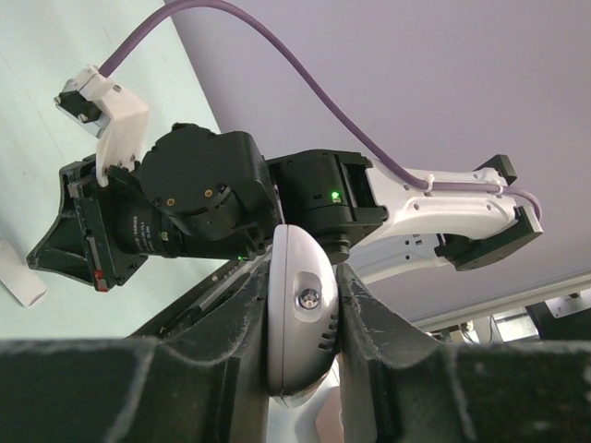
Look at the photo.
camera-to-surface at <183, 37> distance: 0.855 meters
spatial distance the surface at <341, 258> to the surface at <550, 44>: 0.674 meters
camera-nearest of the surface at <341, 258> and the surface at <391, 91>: the surface at <341, 258>
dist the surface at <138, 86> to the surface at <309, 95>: 0.338 meters
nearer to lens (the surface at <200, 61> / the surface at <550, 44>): the surface at <550, 44>
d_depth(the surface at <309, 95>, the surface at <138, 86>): 0.193 meters
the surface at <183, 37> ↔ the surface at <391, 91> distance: 0.458 meters
